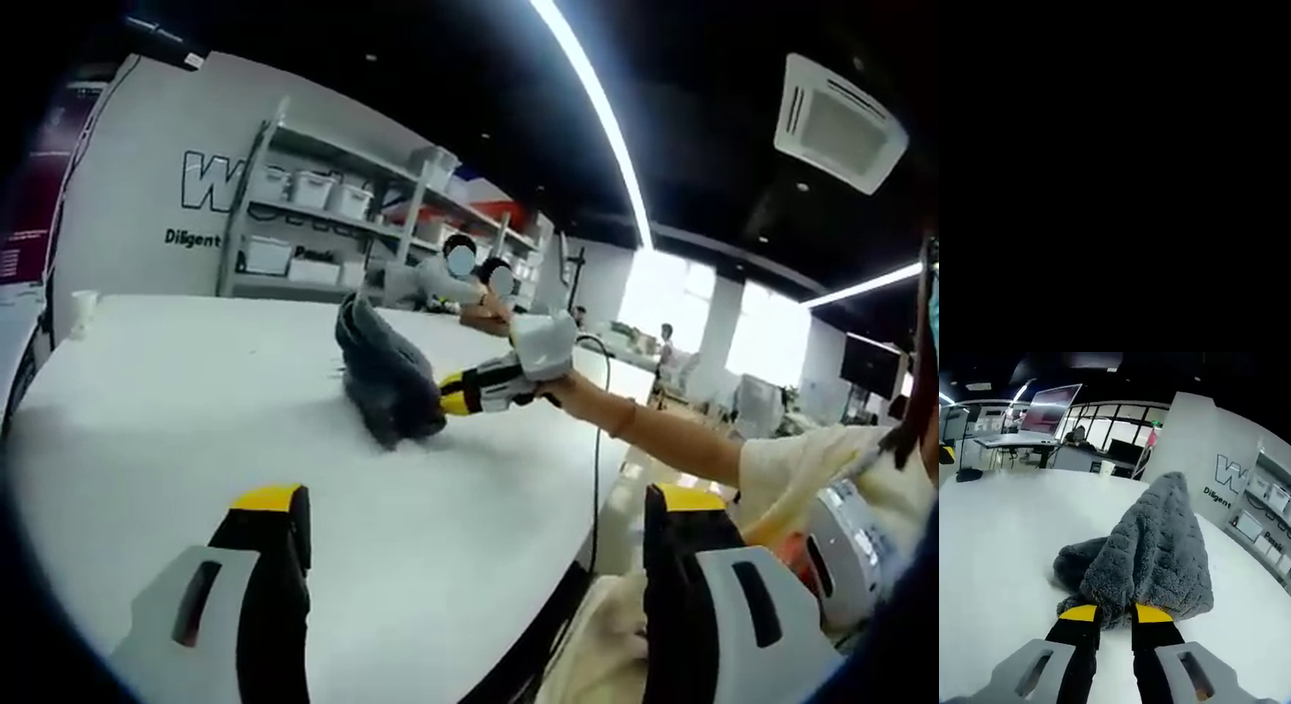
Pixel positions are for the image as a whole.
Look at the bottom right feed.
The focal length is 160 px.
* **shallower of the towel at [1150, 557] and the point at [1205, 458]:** the towel at [1150, 557]
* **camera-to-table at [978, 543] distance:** 16.3 cm
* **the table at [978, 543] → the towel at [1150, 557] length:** 23.5 cm
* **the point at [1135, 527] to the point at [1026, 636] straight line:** 14.6 cm
